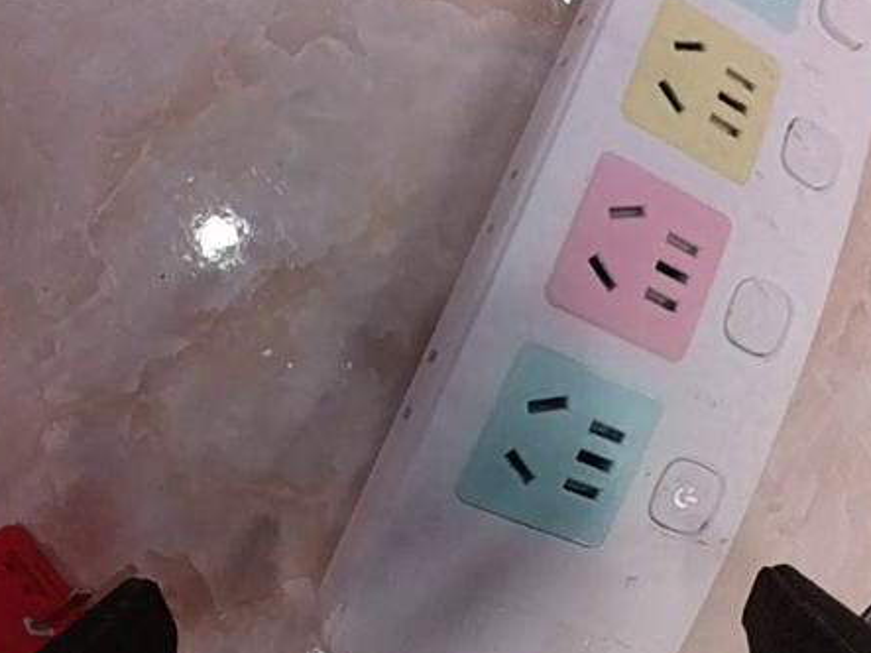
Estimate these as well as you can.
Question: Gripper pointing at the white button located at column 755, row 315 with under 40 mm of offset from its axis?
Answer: No.

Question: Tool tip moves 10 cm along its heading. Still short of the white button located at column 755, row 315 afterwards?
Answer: No.

